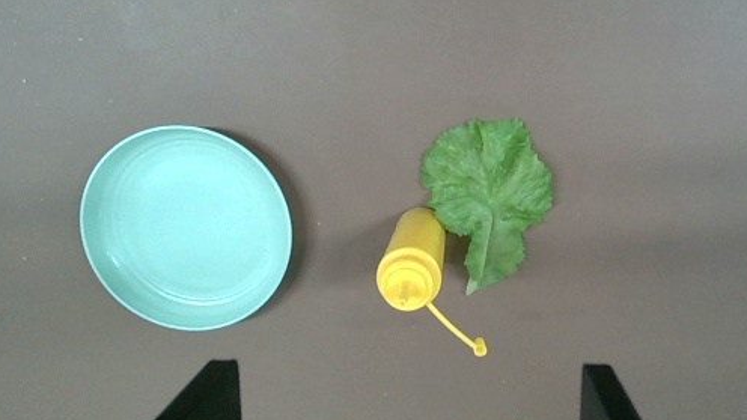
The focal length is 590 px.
Drag the green lettuce leaf horizontally toward the nearest side edge of the frame. Which of its sides is at the back, left or right?
A) left B) right
A)
If you covered the half of the photo that does show the green lettuce leaf, which half would stay visible, left or right?
A) left B) right
A)
